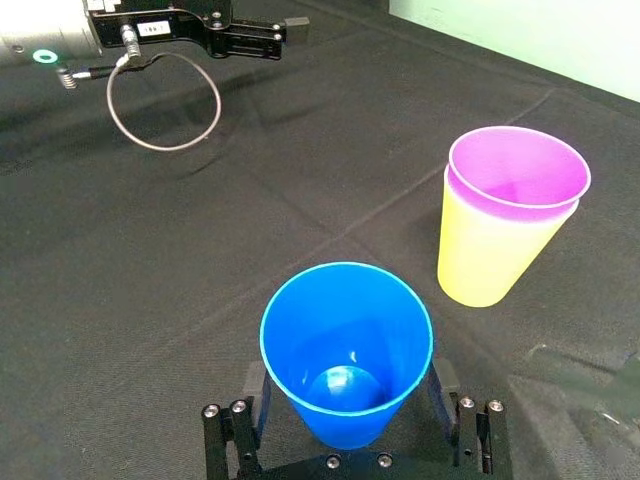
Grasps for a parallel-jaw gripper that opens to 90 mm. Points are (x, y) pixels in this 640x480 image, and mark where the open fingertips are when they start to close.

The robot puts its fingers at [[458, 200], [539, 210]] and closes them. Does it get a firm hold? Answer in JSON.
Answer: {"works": false, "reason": "too_narrow"}

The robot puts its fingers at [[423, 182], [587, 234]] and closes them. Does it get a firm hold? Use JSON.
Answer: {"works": true}

